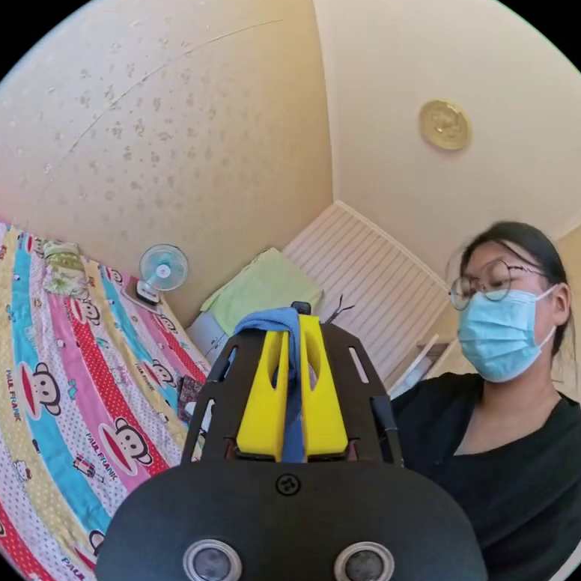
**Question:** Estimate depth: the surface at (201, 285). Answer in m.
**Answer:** 2.12

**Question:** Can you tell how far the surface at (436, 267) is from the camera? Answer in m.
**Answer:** 2.28

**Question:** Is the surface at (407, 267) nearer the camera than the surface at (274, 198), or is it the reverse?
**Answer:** surface at (274, 198)

